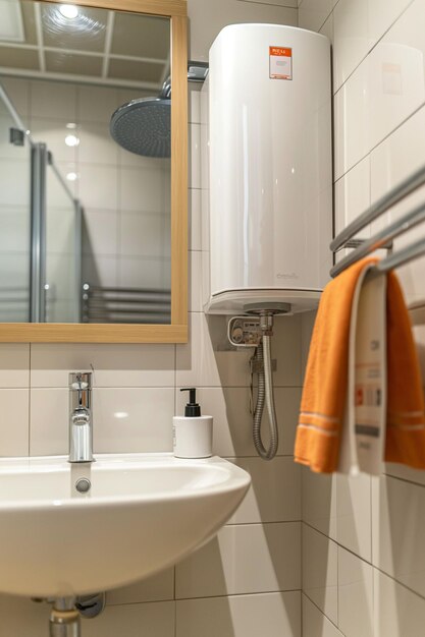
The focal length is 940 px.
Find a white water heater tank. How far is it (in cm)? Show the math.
Pixel: (266, 167)
Edges: (262, 303), (270, 24)
Apparent size = sqrt((270 - 262)**2 + (303 - 24)**2) = 279 px
Actual size ~ 62.6 cm
Depth = focal length * actual size / apparent size = 940 * 62.6 / 279 = 210.9 cm
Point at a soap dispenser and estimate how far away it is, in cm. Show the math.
Pixel: (192, 430)
Edges: (192, 387), (193, 457)
Apparent size = sqrt((193 - 192)**2 + (457 - 387)**2) = 70 px
Actual size ~ 16.1 cm
Depth = focal length * actual size / apparent size = 940 * 16.1 / 70 = 216.2 cm
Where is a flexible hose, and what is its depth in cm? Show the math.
Pixel: (265, 399)
Edges: (264, 336), (266, 459)
Apparent size = sqrt((266 - 264)**2 + (459 - 336)**2) = 123 px
Actual size ~ 28.8 cm
Depth = focal length * actual size / apparent size = 940 * 28.8 / 123 = 220.1 cm
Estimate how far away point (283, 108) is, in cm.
210.4
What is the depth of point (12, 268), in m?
2.238
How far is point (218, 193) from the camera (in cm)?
213.2
